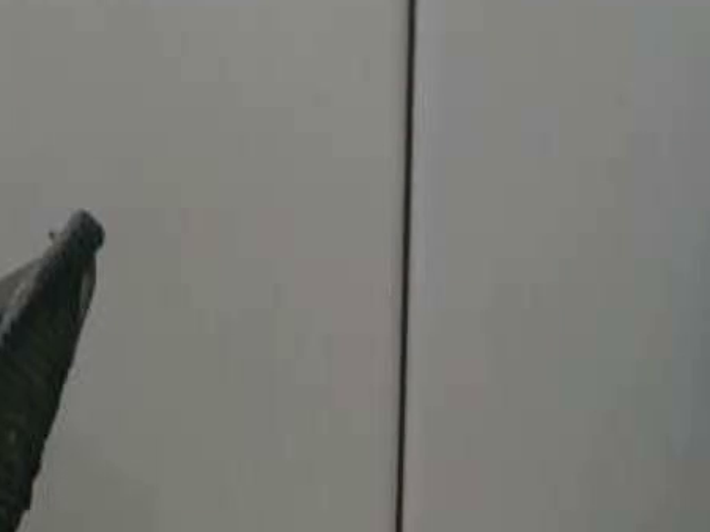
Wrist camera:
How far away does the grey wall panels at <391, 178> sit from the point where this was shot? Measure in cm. From the viewpoint of this photo, the grey wall panels at <391, 178> is 74 centimeters away.
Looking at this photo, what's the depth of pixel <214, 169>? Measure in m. Along the camera's viewing axis, pixel <214, 169> is 0.73 meters out.
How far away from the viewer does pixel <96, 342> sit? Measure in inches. Pixel <96, 342> has a depth from the camera of 29 inches.
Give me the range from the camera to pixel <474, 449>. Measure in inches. Pixel <474, 449> sits 31 inches from the camera.
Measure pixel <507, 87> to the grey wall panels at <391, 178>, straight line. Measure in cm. Straight-line distance, pixel <507, 87> to the grey wall panels at <391, 178>: 13 centimeters.
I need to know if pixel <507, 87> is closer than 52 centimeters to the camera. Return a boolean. false
